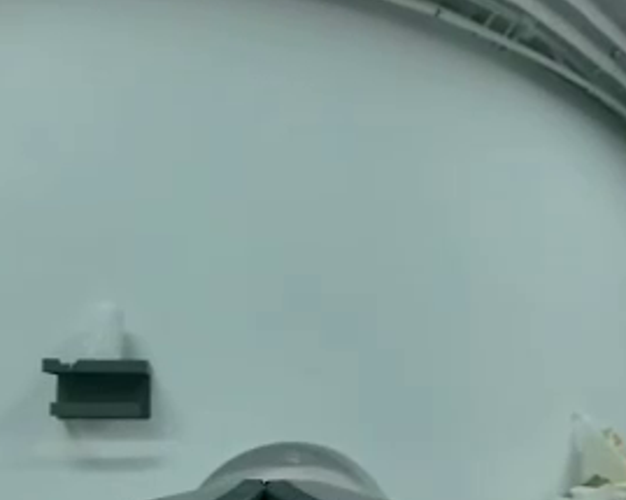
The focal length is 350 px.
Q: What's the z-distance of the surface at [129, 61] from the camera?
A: Roughly 82.0 centimeters from the viewpoint.
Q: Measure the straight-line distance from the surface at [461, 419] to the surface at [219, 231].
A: Somewhere around 68.5 centimeters.
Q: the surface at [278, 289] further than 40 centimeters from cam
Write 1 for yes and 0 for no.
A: 1
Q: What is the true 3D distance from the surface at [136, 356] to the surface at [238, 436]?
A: It comes to 23.0 centimeters.
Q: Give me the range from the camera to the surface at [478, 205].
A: 106.8 centimeters.
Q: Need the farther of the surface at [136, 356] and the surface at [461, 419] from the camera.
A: The surface at [461, 419].
